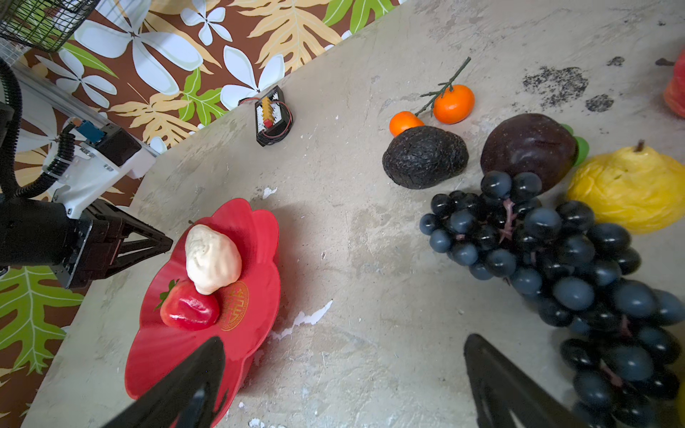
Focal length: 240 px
Q: Compute the offset of the beige pear from the fingertips (where they meet when closed) in the camera frame, x right, y down, z forward, in mm.
A: (-158, 1, 200)
